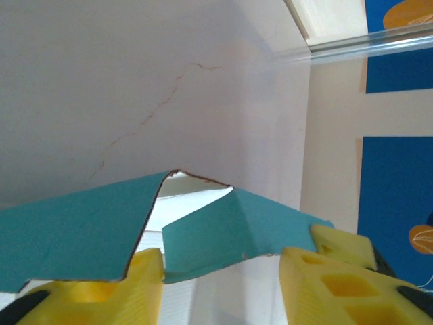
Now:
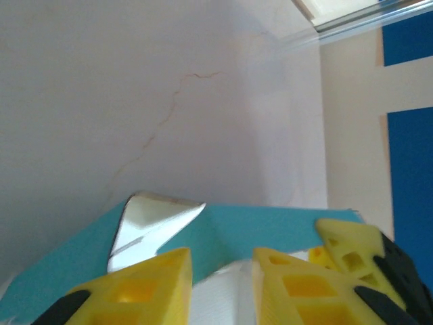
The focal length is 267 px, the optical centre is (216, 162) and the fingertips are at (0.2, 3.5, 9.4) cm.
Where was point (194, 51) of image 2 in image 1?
[200, 42]
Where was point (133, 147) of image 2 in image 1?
[131, 121]
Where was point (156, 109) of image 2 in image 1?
[158, 89]
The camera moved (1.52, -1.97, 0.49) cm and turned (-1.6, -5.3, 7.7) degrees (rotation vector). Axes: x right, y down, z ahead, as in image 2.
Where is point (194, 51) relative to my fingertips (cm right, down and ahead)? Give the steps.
Match in image 1: (200, 42)
Lens distortion: small
Corrected for the turn = (200, 42) rotated by (1.6, 5.3, -7.7) degrees = (208, 35)
Disparity in y = 35 − 51 = -16 px
Pixels from centre = 35 − 162 = -127 px
Depth = (focal length × move down − pixels from centre × move ahead) ÷ disparity = (267 × (-1.97) − (-127) × 0.49) ÷ (-16) = (-525.99 − (-62.23)) ÷ (-16) = -463.76 ÷ (-16) = 29.0 cm
Right of the camera = (x − centre x) × depth ÷ focal length = (194 − 216) × 29.0 ÷ 267 = -2.4 cm
Down from the camera = (y − centre y) × depth ÷ focal length = (51 − 162) × 29.0 ÷ 267 = -12.1 cm
Offset = (right, down, depth) − fingertips = (-2.4, -12.1, 29.0) − (0.2, 3.5, 9.4) = (-2.6, -15.6, 19.6) cm
If I closed now, would that point be between the fingertips? no
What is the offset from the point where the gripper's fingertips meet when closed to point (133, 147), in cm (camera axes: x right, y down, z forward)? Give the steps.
Match in image 1: (131, 121)
Lens distortion: small
Corrected for the turn = (131, 121) rotated by (1.6, 5.3, -7.7) degrees = (152, 124)
Disparity in y = 124 − 147 = -23 px
Pixels from centre = 124 − 162 = -38 px
Depth = (focal length × move down − pixels from centre × move ahead) ÷ disparity = (267 × (-1.97) − (-38) × 0.49) ÷ (-23) = (-525.99 − (-18.62)) ÷ (-23) = -507.37 ÷ (-23) = 22.1 cm
Right of the camera = (x − centre x) × depth ÷ focal length = (133 − 216) × 22.1 ÷ 267 = -6.9 cm
Down from the camera = (y − centre y) × depth ÷ focal length = (147 − 162) × 22.1 ÷ 267 = -1.2 cm
Offset = (right, down, depth) − fingertips = (-6.9, -1.2, 22.1) − (0.2, 3.5, 9.4) = (-7.1, -4.7, 12.7) cm
If I closed now, would that point be between the fingertips? no
